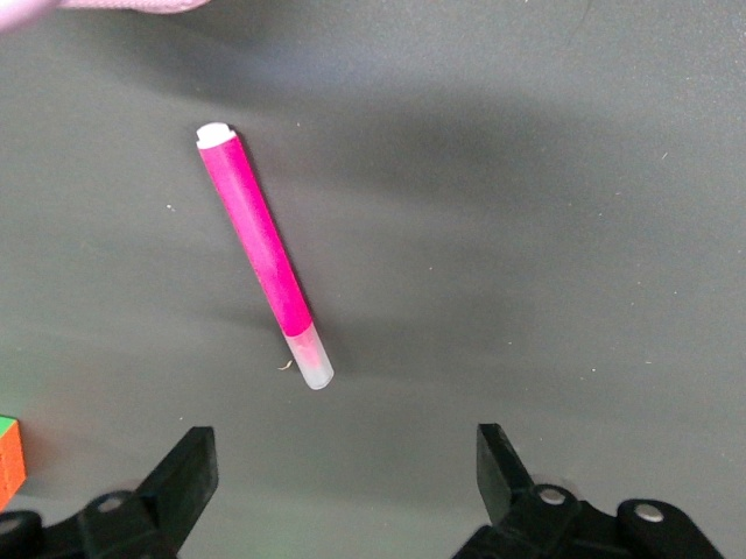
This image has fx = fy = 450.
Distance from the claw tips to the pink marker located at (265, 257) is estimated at 87 mm.
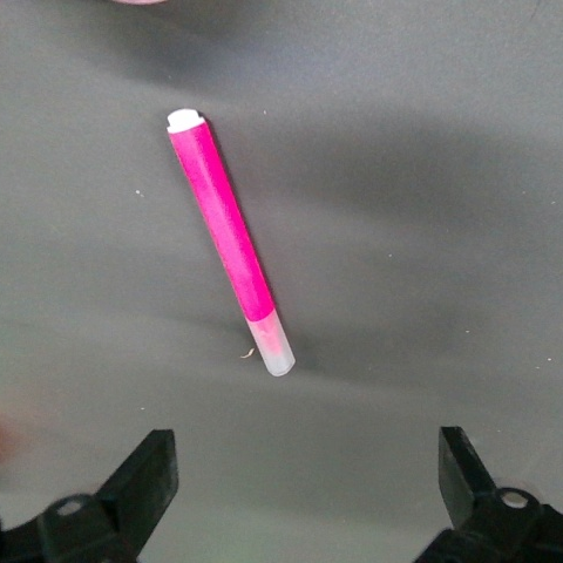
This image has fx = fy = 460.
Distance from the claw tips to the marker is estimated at 97 mm.
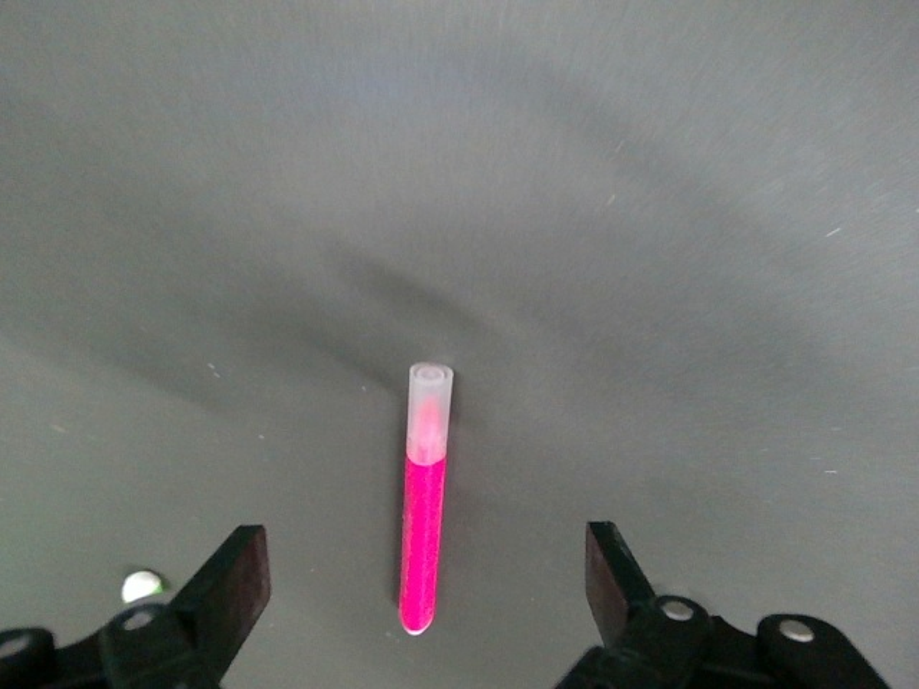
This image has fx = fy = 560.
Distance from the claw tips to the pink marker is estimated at 59 mm.
